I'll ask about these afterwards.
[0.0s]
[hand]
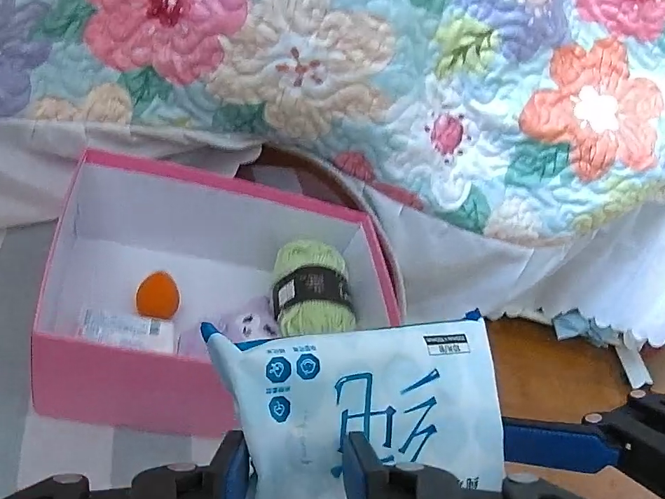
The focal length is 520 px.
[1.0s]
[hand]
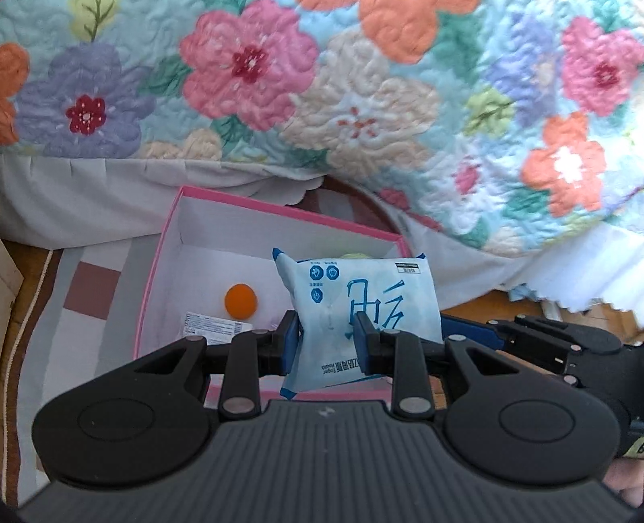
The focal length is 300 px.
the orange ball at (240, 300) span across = 39 mm
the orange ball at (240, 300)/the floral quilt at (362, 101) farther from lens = the orange ball
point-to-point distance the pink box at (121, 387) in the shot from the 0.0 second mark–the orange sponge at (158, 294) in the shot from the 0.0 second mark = 119 mm
